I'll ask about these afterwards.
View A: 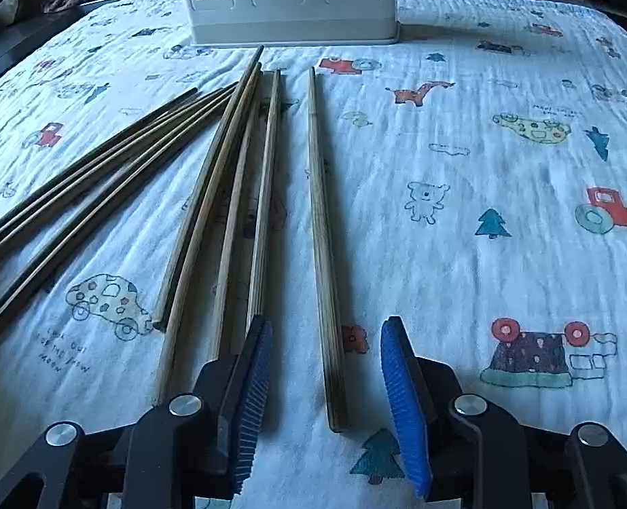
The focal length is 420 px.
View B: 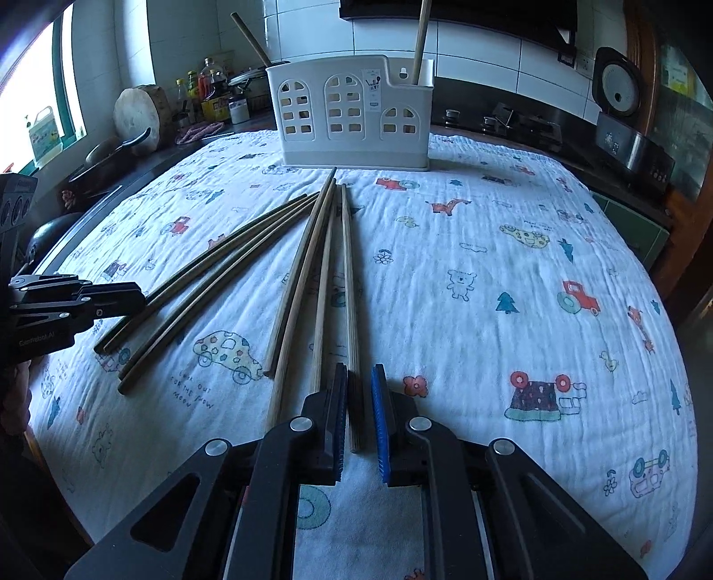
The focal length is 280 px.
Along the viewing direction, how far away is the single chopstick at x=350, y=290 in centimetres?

16.3 cm.

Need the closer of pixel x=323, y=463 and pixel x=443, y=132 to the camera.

Pixel x=323, y=463.

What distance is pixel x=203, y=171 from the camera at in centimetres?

35.9 cm.

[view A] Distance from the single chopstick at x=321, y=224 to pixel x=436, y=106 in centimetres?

12.2 cm.

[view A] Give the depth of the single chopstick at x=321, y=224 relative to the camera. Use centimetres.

17.7 cm.

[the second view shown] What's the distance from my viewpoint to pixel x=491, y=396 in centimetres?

11.8 cm.

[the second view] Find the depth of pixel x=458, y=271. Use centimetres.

17.5 cm.

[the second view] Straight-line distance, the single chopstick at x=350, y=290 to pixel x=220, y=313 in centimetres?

8.4 cm.

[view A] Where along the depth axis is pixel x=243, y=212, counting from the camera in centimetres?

19.0 cm.

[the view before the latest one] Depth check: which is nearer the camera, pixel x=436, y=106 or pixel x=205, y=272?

Pixel x=205, y=272.

